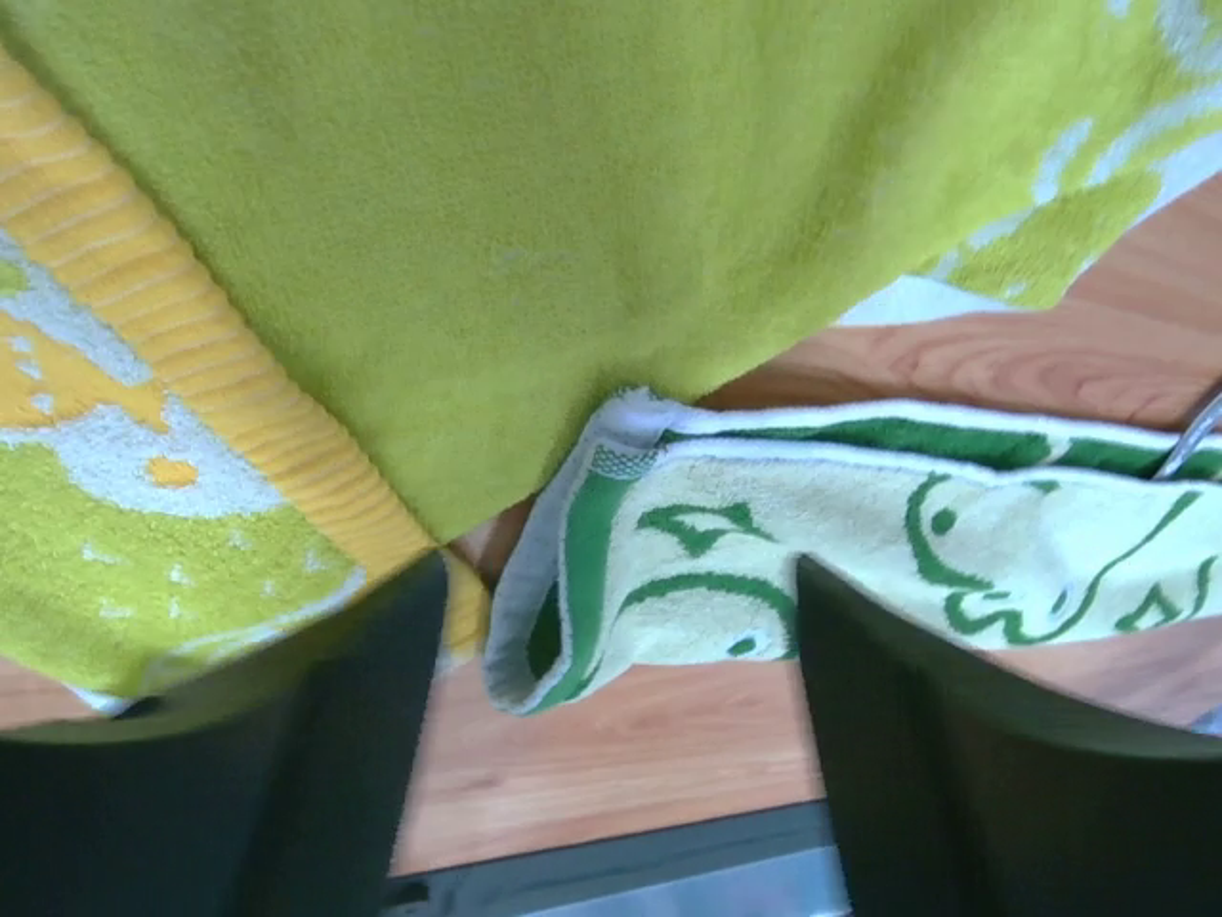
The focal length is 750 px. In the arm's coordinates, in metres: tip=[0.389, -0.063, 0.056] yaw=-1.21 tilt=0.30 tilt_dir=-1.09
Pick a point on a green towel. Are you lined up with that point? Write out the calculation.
Green towel: pixel (482, 214)
Where the gripper would land: (584, 470)
Error right in the image ≈ -0.014 m
Error up in the image ≈ 0.060 m
Image right, in the arm's axes = (cos(yaw), sin(yaw)) = (cos(-1.21), sin(-1.21)) = (0.353, -0.936)
Image up, in the arm's axes = (-sin(yaw), cos(yaw)) = (0.936, 0.353)
Move = error right · image right + error up · image up = -0.014 · (0.353, -0.936) + 0.060 · (0.936, 0.353) = (0.051, 0.034) m
Goal = tip + move = (0.389, -0.063) + (0.051, 0.034) = (0.440, -0.029) m
Length of the move = √(0.051² + 0.034²) = 0.061 m
Lined up (within 0.02 m)? 0.061 ≥ 0.02, so no
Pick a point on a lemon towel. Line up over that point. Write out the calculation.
Lemon towel: pixel (193, 511)
Where the gripper would land: (584, 470)
Error right in the image ≈ -0.080 m
Error up in the image ≈ 0.006 m (measured parallel to the ground, though from here the point appears below the landing spot)
Image right, in the arm's axes = (cos(yaw), sin(yaw)) = (cos(-1.21), sin(-1.21)) = (0.353, -0.936)
Image up, in the arm's axes = (-sin(yaw), cos(yaw)) = (0.936, 0.353)
Move = error right · image right + error up · image up = -0.080 · (0.353, -0.936) + 0.006 · (0.936, 0.353) = (-0.023, 0.077) m
Goal = tip + move = (0.389, -0.063) + (-0.023, 0.077) = (0.366, 0.014) m
Length of the move = √((-0.023)² + 0.077²) = 0.080 m
Lined up before moving (within 0.02 m)? 0.080 ≥ 0.02, so no
